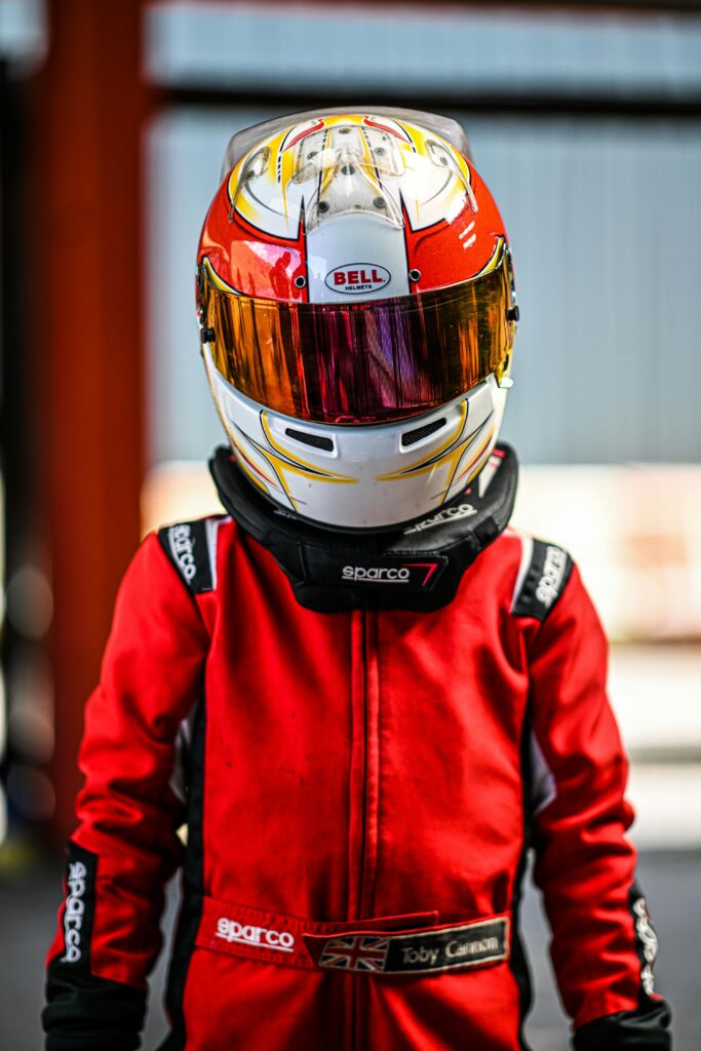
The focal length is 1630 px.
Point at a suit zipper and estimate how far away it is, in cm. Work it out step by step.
Pixel: (363, 758)
Opposite edges: (361, 917), (363, 610)
Size in pixels = sqrt((363 - 361)^2 + (917 - 610)^2) = 307 px
Physical size ≈ 23.5 cm
Depth = focal length * physical size / size in pixels = 1630 * 23.5 / 307 = 124.8 cm
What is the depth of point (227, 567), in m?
1.299
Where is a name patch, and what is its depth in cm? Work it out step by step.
Pixel: (418, 950)
Opposite edges: (316, 959), (508, 942)
Size in pixels = sqrt((508 - 316)^2 + (959 - 942)^2) = 193 px
Physical size ≈ 14.7 cm
Depth = focal length * physical size / size in pixels = 1630 * 14.7 / 193 = 124.2 cm
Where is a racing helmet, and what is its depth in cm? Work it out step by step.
Pixel: (357, 312)
Opposite edges: (342, 111), (370, 527)
Size in pixels = sqrt((370 - 342)^2 + (527 - 111)^2) = 417 px
Physical size ≈ 32.0 cm
Depth = focal length * physical size / size in pixels = 1630 * 32.0 / 417 = 125.1 cm
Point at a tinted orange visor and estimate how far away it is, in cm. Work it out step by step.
Pixel: (360, 347)
Opposite edges: (212, 356), (512, 341)
Size in pixels = sqrt((512 - 212)^2 + (356 - 341)^2) = 300 px
Physical size ≈ 22.8 cm
Depth = focal length * physical size / size in pixels = 1630 * 22.8 / 300 = 123.9 cm
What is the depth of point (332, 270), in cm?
122.4
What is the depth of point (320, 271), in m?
1.226
